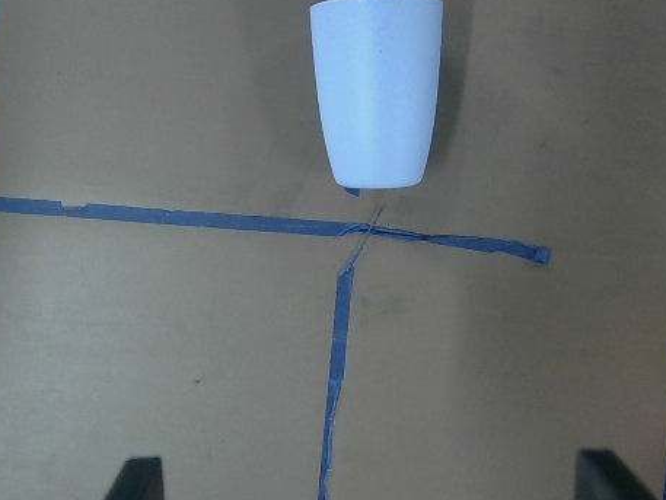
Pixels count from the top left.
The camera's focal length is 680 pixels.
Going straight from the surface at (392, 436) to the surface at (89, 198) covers 10.2 inches.
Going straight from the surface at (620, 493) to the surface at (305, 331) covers 13.2 inches.
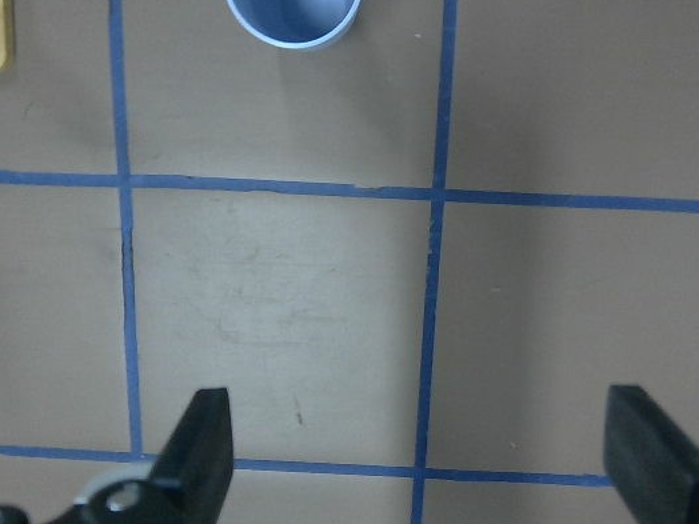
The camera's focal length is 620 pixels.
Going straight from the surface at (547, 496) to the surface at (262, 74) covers 16.5 inches.
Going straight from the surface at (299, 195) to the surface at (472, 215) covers 5.3 inches.
